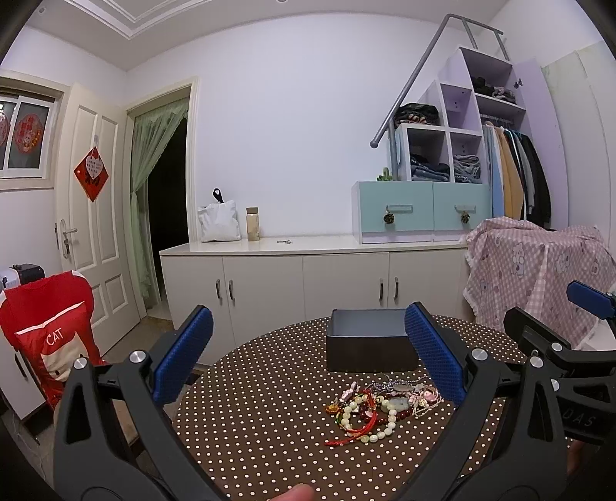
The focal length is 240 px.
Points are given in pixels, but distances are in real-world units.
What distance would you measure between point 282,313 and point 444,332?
101.7 cm

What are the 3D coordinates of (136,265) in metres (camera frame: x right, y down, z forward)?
(-1.607, 0.252, 1.776)

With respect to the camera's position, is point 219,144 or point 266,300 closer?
point 266,300

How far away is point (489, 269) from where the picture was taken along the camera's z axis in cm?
82.3

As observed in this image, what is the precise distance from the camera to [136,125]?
1630 mm

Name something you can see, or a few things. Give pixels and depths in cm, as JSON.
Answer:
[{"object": "round dotted table", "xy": [270, 424], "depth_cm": 21.2}, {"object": "dark open box", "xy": [368, 351], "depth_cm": 30.0}]

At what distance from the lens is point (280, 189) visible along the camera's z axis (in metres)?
1.419

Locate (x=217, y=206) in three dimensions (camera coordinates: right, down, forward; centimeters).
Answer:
(-55.8, -19.2, 136.2)

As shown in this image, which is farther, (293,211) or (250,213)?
(293,211)

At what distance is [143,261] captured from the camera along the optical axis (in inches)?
73.05

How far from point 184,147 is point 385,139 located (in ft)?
5.167

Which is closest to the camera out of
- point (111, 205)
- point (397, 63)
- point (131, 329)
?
point (397, 63)

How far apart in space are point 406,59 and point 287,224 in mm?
1442

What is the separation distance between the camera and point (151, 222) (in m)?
2.035

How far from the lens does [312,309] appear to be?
3.339 ft

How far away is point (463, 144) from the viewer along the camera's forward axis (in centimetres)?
109.1

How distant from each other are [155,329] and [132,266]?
1.985 feet

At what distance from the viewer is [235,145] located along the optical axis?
141.5 cm
